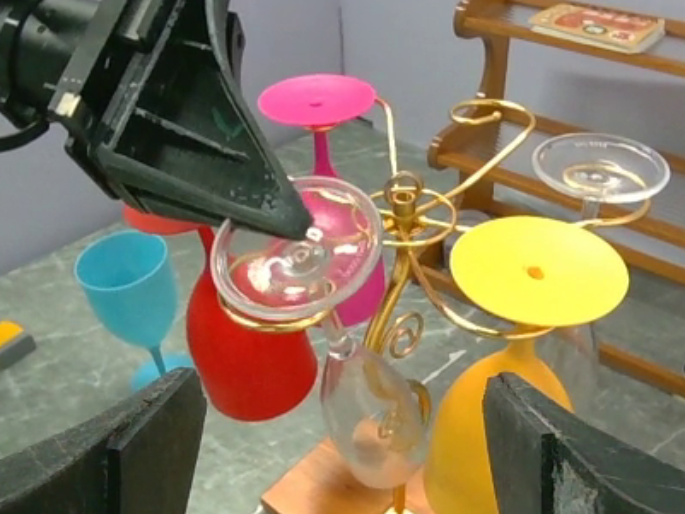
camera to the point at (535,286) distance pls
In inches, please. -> 11.0 in
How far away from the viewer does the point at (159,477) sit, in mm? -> 118 mm
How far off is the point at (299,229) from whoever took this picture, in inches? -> 10.7 in
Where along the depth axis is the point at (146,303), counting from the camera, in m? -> 0.606 m
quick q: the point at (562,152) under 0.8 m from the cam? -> yes
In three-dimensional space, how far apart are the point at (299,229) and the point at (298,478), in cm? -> 37.3 cm
